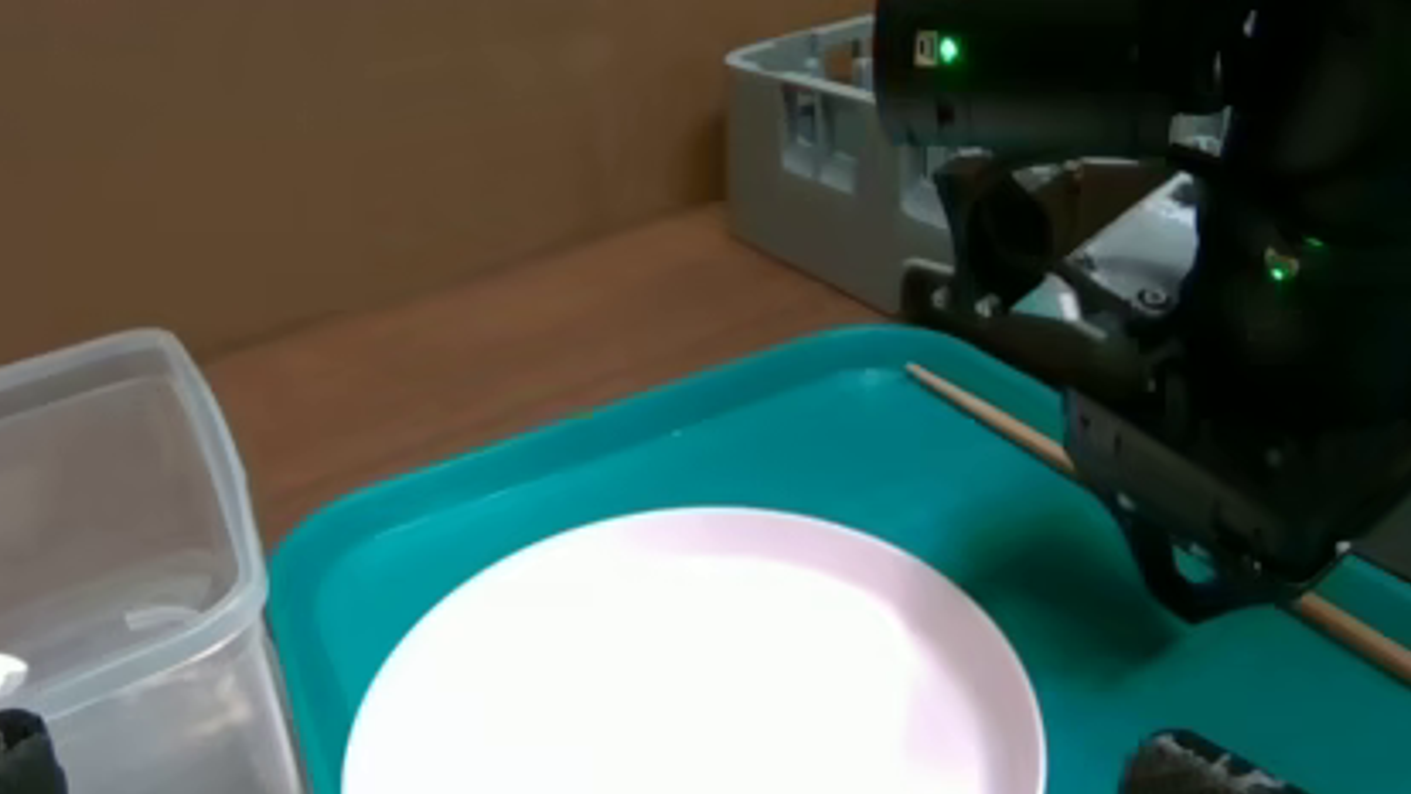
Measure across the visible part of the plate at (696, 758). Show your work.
True size ≈ 18.4 cm
Opposite edges: (349, 749), (1044, 749)
Size in pixels = 1044 − 349 = 695 px
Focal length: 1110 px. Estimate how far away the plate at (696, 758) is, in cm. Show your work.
Depth = focal length × true size / size in pixels = 1110 × 18.4 / 695 = 29.4 cm
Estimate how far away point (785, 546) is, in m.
0.372
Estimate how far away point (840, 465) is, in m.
0.431
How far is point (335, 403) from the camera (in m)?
0.536
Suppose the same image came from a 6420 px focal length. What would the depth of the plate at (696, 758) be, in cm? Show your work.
Depth = focal length × true size / size in pixels = 6420 × 18.4 / 695 = 170.0 cm
